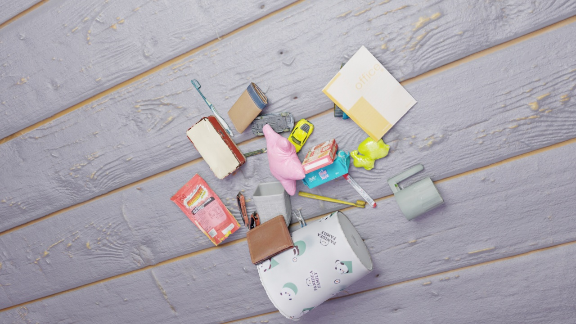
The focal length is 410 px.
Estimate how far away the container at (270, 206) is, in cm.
117.5
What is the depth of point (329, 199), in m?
1.164
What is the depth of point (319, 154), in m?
1.050
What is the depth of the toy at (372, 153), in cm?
109.9
